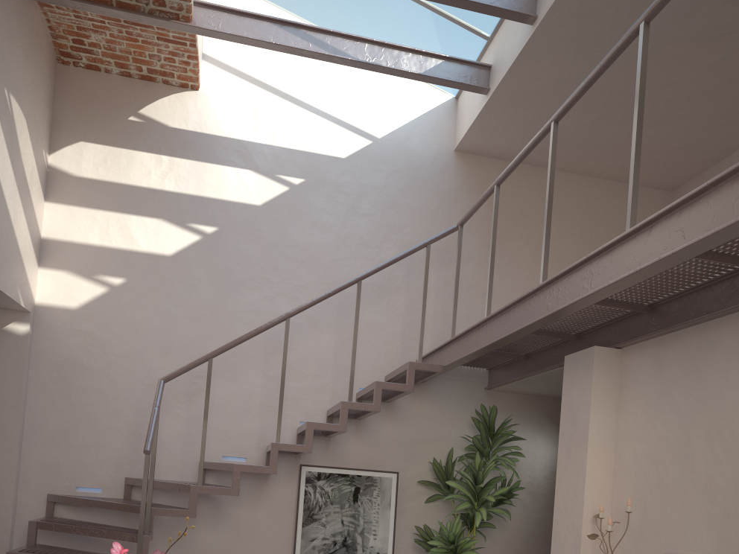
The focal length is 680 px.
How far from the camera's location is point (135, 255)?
241 inches

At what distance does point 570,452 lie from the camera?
4.19 m

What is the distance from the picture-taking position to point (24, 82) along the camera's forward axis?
560cm

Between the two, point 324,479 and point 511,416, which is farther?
point 511,416

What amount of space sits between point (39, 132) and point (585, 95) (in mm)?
4346

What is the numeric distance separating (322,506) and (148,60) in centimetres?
402

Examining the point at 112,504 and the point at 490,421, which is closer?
the point at 112,504

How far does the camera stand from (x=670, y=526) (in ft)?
10.9

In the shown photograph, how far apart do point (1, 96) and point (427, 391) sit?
390cm

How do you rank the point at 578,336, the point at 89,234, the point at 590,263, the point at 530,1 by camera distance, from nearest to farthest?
the point at 590,263 → the point at 578,336 → the point at 530,1 → the point at 89,234

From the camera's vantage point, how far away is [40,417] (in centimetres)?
559

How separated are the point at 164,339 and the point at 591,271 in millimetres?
3917

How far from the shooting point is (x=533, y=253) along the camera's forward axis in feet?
22.4

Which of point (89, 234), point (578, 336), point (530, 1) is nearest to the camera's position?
point (578, 336)

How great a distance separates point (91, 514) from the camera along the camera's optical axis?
5441 mm

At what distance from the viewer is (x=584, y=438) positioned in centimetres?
405

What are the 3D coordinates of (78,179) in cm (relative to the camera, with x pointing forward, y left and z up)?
(619, 245, 78)

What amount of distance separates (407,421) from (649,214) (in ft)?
10.9

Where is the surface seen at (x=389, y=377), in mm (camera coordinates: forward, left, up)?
(5996, -179, -875)

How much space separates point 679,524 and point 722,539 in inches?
12.9

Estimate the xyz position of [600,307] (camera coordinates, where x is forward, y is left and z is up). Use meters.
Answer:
(4.09, -1.38, -0.17)

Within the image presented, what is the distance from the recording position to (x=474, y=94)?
650 cm

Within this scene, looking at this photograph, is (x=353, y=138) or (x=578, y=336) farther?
(x=353, y=138)
